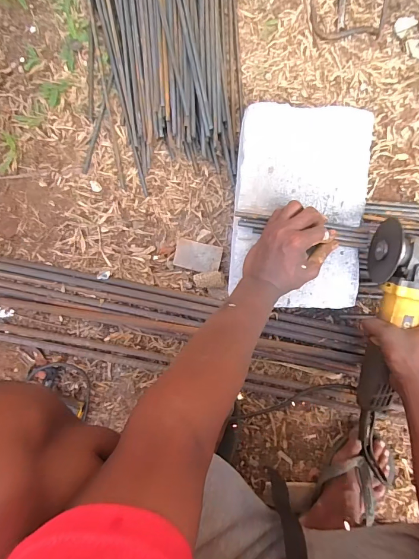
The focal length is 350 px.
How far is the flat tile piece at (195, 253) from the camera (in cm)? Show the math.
Edge pixels: (175, 252), (220, 262)
Actual size ≈ 8.4 cm
Size in pixels = √((220 − 175)² + (262 − 252)²) = 46 px
Depth = focal length × actual size ÷ size in pixels = 350 × 8.4 ÷ 46 = 63.9 cm
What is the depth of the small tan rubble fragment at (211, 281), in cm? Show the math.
Edge pixels: (193, 279), (225, 280)
Actual size ≈ 5.7 cm
Size in pixels = √((225 − 193)² + (280 − 279)²) = 32 px
Depth = focal length × actual size ÷ size in pixels = 350 × 5.7 ÷ 32 = 62.3 cm
